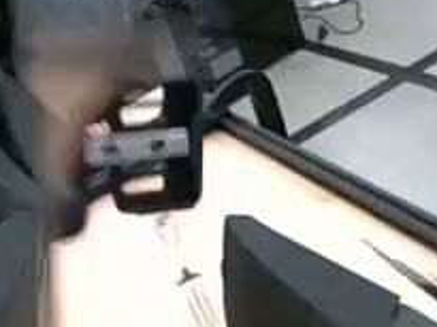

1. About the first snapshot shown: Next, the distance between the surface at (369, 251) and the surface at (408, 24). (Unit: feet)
about 7.7 ft
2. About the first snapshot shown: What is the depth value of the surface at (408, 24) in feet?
about 9.3 ft
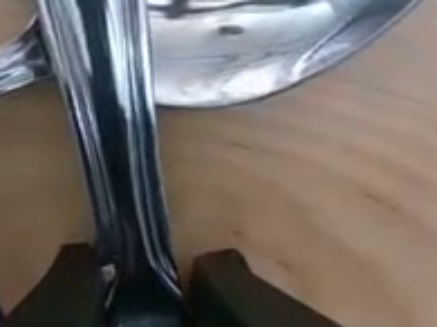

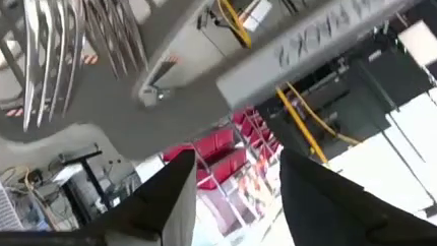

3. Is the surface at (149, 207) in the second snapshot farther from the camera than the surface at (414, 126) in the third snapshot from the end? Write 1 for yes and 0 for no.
0
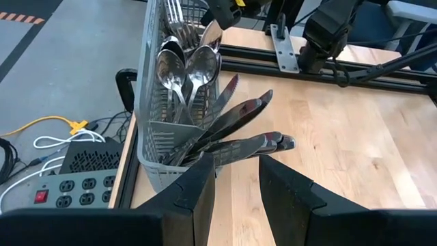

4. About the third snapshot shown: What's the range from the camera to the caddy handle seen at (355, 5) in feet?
about 0.4 ft
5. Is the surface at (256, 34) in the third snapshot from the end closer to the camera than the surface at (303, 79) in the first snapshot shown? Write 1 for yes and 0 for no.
1
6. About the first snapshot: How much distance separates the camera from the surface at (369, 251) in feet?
about 2.1 ft
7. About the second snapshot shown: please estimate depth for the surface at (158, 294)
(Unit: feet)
about 0.3 ft
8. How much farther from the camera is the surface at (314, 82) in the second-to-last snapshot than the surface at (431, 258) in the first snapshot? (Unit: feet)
5.8 ft
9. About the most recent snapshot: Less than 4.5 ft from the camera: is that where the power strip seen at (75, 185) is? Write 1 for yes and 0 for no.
1
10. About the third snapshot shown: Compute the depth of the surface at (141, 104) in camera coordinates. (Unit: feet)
about 0.5 ft
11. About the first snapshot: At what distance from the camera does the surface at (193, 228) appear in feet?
about 2.4 ft
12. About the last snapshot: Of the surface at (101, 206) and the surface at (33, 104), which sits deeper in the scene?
the surface at (33, 104)
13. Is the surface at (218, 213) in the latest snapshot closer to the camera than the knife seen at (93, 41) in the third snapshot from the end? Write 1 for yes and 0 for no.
0
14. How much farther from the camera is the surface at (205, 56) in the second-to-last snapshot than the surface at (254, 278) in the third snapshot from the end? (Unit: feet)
10.9 ft
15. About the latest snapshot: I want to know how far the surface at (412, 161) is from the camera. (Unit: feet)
about 1.5 ft
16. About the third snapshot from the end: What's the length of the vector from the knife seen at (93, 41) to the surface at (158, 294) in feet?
about 0.1 ft
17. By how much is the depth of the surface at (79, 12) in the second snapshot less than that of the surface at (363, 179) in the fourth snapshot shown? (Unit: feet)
1.1 ft
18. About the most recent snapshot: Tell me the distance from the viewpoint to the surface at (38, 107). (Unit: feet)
about 4.3 ft
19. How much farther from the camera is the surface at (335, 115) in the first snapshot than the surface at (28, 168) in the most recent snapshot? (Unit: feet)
4.4 ft
